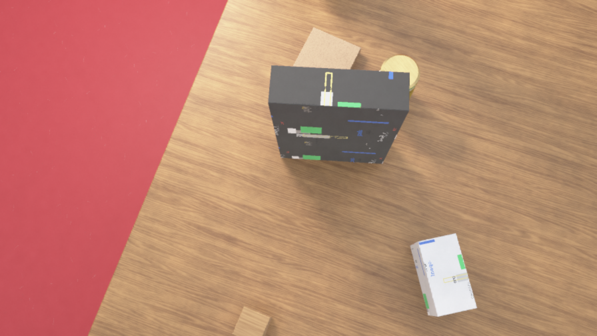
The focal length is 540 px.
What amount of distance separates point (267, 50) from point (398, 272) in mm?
485

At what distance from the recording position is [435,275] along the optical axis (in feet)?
2.823

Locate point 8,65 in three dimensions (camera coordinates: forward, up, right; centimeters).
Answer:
(171.1, 32.7, -92.4)

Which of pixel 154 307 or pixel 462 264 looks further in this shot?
pixel 154 307

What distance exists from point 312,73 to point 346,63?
304mm

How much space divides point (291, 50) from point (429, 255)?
467 millimetres

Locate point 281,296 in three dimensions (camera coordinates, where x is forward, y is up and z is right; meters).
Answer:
(0.932, -0.223, -0.030)

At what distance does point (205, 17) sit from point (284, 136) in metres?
1.018

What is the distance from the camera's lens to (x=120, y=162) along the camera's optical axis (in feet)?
5.331

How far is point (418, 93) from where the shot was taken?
1013 mm

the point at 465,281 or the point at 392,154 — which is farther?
the point at 392,154

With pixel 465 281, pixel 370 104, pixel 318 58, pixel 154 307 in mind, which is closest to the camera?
pixel 370 104

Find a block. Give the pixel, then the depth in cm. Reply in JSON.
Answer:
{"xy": [252, 323], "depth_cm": 87.7}

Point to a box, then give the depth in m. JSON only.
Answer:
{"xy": [337, 112], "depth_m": 0.729}

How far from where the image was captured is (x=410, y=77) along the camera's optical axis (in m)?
0.891

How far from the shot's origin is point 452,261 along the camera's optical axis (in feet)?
2.837

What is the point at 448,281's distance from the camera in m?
0.857

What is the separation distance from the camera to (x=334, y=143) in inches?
34.50

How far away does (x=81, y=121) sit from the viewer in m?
1.660
